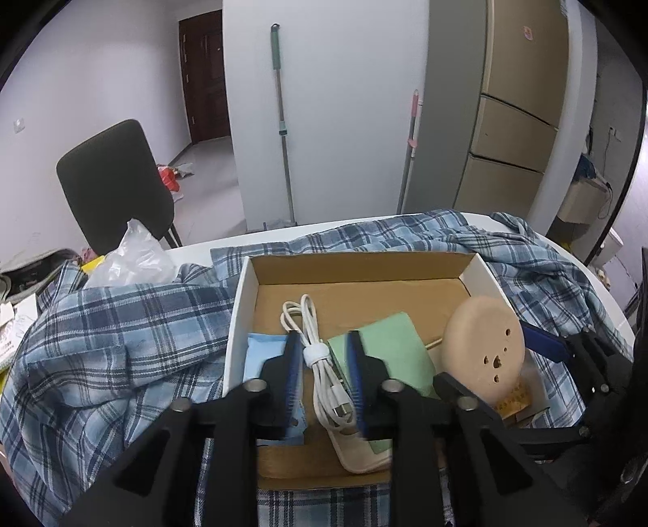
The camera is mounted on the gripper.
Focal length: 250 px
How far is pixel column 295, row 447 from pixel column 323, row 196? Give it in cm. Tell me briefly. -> Roughly 130.1 centimetres.
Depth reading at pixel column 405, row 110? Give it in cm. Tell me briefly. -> It's roughly 100.9 centimetres from the lens.
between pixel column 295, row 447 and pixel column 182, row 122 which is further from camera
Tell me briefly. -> I'd go with pixel column 182, row 122.
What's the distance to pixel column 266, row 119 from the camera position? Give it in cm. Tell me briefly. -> I'd say 97.9 centimetres.
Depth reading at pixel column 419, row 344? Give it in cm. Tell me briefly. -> The camera is 18.1 centimetres from pixel column 419, row 344.
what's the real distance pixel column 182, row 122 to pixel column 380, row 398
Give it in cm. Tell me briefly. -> Estimated: 396.6 centimetres.
